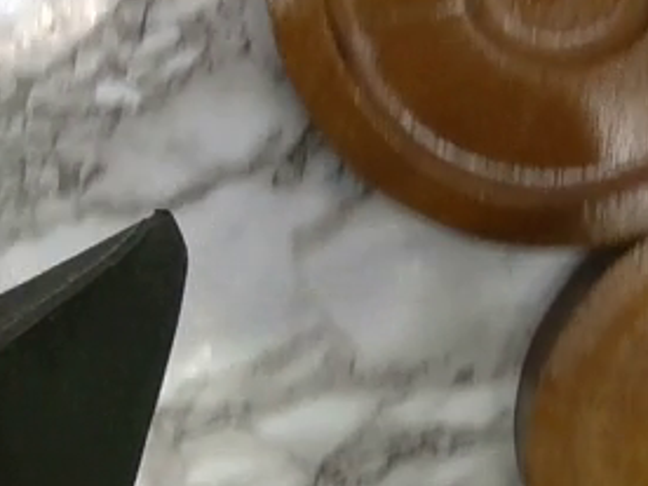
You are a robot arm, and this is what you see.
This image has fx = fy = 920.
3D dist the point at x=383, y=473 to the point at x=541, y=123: 85 millimeters
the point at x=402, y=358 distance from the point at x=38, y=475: 97 millimeters
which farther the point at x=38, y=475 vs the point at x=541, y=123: The point at x=541, y=123
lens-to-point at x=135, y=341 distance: 138 millimeters
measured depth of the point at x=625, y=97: 167 millimeters
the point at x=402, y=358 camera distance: 196 millimeters
